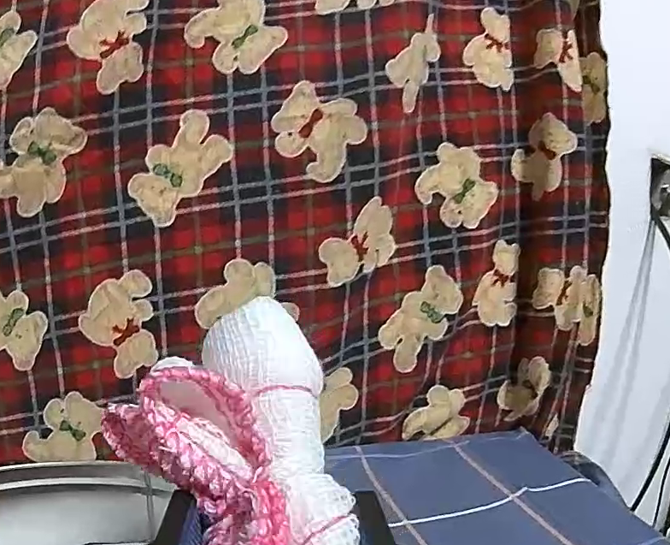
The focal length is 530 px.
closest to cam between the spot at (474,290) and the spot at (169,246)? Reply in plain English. It looks like the spot at (169,246) is nearer.
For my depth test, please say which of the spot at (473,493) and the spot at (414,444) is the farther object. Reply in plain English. The spot at (414,444) is deeper.
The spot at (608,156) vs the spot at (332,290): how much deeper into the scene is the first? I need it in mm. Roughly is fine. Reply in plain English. Estimated 110 millimeters.
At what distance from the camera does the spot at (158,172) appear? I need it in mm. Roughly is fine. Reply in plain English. It's 360 millimeters away.
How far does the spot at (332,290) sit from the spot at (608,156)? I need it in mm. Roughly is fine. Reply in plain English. Around 356 millimeters.
